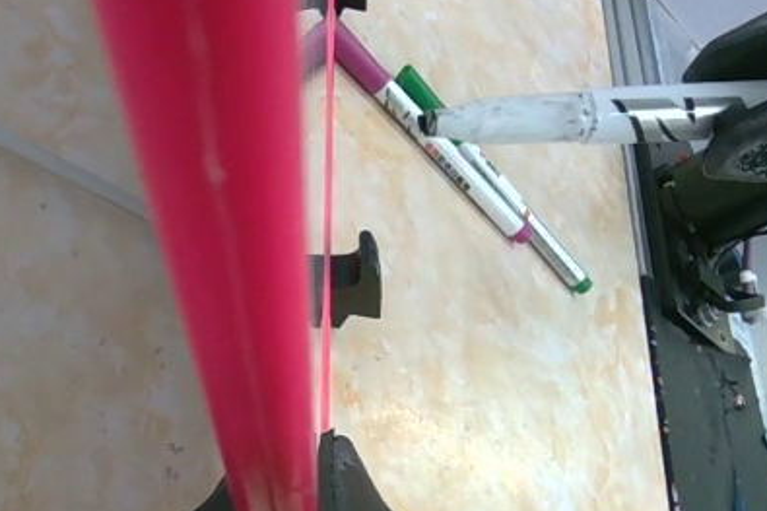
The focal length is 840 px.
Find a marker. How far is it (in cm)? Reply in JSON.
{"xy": [354, 55], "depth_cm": 35.1}
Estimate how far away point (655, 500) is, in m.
0.396
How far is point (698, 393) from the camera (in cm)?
47.6
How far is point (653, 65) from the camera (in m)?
0.673
